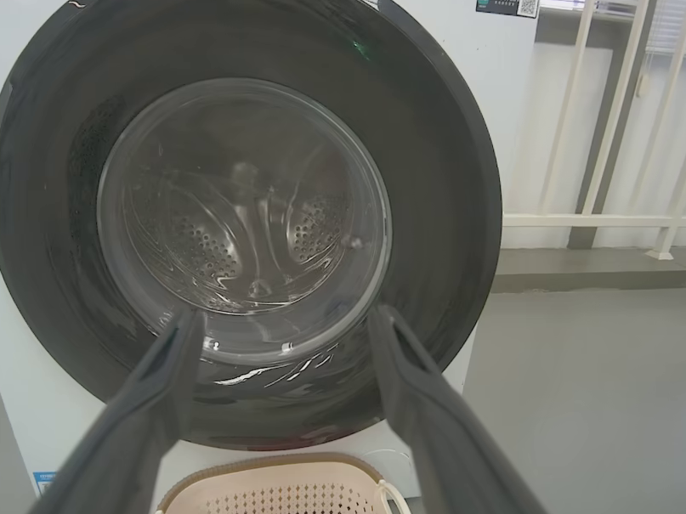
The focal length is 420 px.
Operator: When you look at this photo, can you tell me which of the two, the white railing at (649, 223) or the cream basket at (275, 497), is positioned farther away from the camera that took it? Tell me briefly.
Robot: The more distant is the white railing.
Operator: depth from camera for the washing machine door at (246, 205)
Tell me briefly.
Robot: Maybe 48.0 centimeters.
Operator: Work out how far the spot at (69, 262) is from the camera's viewpoint. Tell me briefly.
Robot: Around 40.8 centimeters.
Operator: How far does the spot at (683, 167) lie from the point of view of this shot? Tell me briefly.
Robot: 171.0 centimeters or so.
Operator: Work out how far the spot at (137, 181) is from the camera's viewpoint. Tell me briefly.
Robot: Estimated at 43.9 centimeters.
Operator: Along the viewing direction, how far away is the spot at (233, 378)? Tell me briefly.
Robot: Maybe 47.6 centimeters.
Operator: Determine the distance from the white railing at (649, 223) to the washing machine door at (246, 205). Tell me briefly.
Robot: That's roughly 185.6 centimeters.
